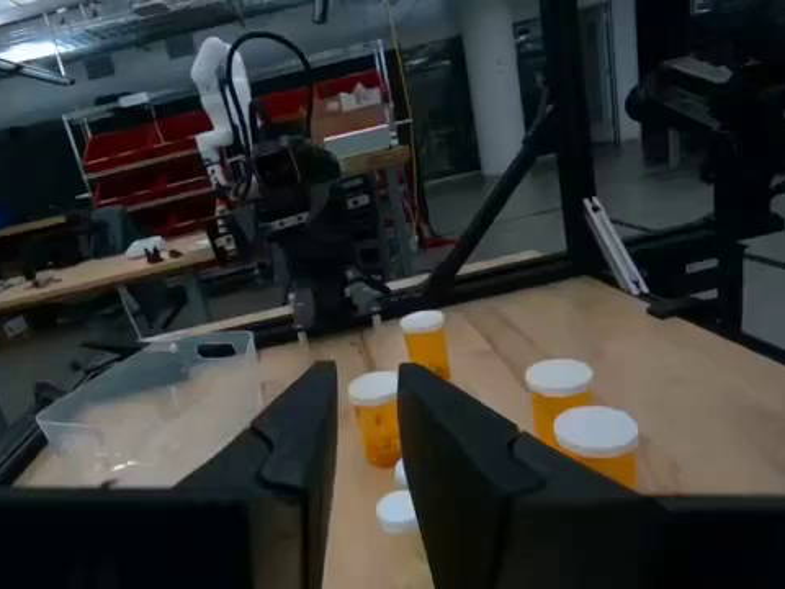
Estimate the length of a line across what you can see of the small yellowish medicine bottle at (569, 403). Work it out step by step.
Real size ≈ 4.0 cm
Edges: (532, 403), (592, 403)
Size in the image = 592 - 532 = 60 px
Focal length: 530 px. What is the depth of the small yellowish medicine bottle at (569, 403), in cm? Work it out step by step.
Distance = focal length × real size / size in the image = 530 × 4.0 / 60 = 35.3 cm
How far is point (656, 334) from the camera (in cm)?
53.3
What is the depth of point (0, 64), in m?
4.315
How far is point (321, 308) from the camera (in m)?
0.745
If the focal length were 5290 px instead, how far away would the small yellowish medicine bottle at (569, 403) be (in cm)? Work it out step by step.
Distance = focal length × real size / size in the image = 5290 × 4.0 / 60 = 352.7 cm
